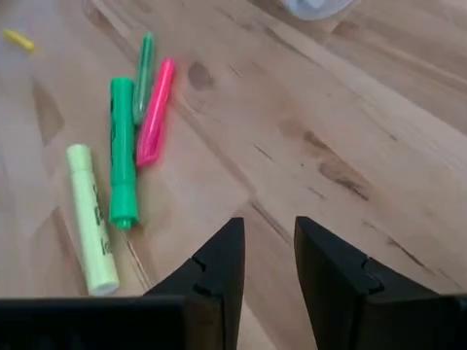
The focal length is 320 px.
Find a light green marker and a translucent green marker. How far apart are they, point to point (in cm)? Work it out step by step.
Light green marker: pixel (101, 272), depth ~ 19.2 cm
Translucent green marker: pixel (123, 214), depth ~ 19.9 cm
Offset across the image ~ 3.7 cm
Depth offset = 19.9 - 19.2 = 0.7 cm
Distance = sqrt(offset across the image**2 + depth offset**2) = sqrt(3.7**2 + 0.7**2) = 3.8 cm
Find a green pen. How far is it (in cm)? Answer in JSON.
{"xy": [146, 54], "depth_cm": 25.5}
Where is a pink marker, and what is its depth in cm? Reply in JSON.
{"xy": [151, 135], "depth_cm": 22.1}
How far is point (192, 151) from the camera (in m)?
0.210
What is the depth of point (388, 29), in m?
0.175
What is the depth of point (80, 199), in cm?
22.1
